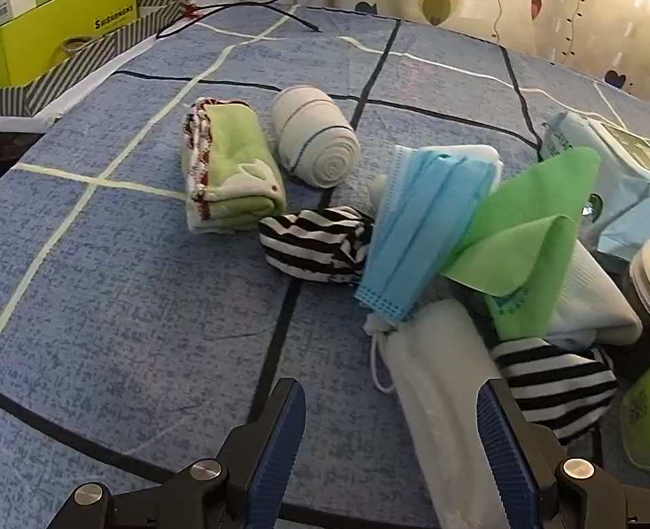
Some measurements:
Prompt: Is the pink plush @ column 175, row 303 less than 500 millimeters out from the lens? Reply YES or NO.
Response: not found

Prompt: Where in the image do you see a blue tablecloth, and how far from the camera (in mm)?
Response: column 107, row 303, 198 millimeters

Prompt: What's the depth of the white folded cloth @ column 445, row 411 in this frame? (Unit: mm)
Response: 152

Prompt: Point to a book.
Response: no book visible

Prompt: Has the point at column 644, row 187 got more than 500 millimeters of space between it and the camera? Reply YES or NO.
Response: NO

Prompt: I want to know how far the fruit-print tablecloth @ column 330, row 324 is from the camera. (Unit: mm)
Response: not in frame

